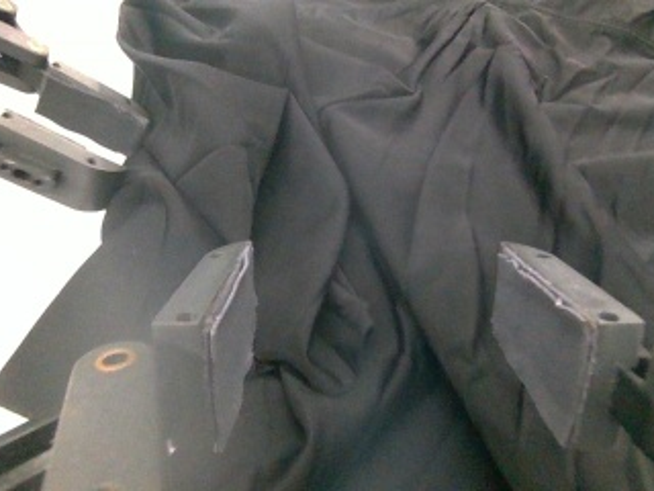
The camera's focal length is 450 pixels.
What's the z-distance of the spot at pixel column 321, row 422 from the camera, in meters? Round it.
0.13 meters
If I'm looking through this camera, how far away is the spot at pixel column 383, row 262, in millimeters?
161 millimeters
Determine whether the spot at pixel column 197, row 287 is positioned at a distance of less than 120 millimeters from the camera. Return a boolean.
true
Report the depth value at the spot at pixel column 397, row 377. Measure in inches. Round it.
5 inches
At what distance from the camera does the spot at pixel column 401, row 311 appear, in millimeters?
149 millimeters
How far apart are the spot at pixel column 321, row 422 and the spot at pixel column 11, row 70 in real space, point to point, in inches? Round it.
7 inches
